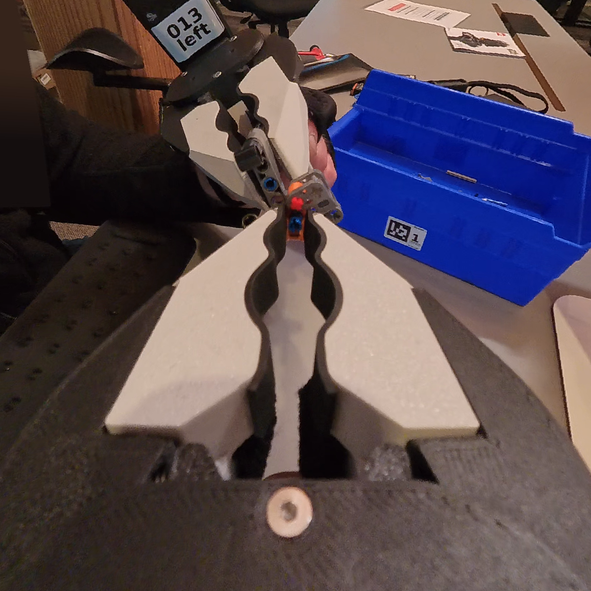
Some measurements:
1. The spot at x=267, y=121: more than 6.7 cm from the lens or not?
yes
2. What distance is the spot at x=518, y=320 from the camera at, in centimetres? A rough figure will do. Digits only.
36
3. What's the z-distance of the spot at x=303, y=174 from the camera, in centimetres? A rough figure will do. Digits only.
15
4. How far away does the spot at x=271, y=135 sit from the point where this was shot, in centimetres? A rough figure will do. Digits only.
16
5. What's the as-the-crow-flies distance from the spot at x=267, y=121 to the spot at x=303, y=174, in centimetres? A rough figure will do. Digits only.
4
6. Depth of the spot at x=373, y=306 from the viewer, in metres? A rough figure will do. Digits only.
0.09
